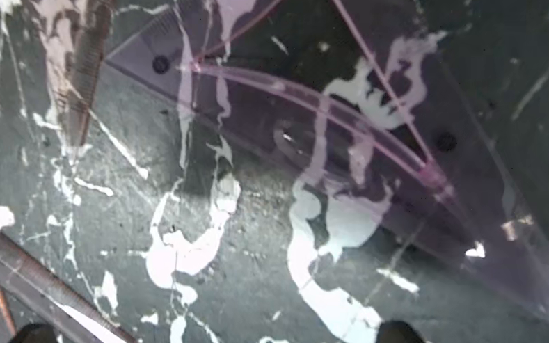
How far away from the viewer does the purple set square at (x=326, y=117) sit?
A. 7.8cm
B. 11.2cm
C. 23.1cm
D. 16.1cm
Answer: B.
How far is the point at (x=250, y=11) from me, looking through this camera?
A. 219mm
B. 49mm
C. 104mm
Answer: C.
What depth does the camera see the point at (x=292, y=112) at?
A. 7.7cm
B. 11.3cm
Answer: B.
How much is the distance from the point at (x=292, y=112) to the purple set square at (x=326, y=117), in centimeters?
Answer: 0.8cm.
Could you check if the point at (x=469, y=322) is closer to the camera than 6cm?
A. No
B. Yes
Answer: A.
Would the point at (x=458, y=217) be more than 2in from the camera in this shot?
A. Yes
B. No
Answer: A.
